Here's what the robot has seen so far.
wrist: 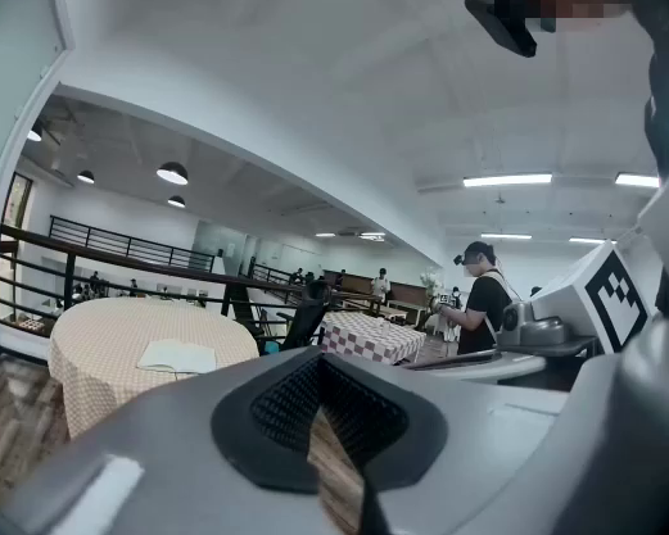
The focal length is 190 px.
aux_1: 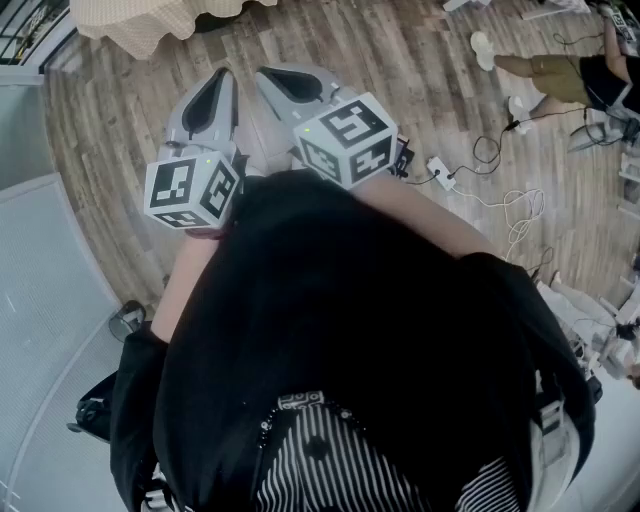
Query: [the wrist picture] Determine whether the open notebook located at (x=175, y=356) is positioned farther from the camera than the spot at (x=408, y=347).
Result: Nope
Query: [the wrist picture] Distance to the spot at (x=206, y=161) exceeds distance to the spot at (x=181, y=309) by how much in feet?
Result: 12.0 feet farther.
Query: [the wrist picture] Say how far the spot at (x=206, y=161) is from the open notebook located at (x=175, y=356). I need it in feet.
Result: ~21.2 feet
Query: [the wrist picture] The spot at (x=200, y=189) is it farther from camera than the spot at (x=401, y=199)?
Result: Yep
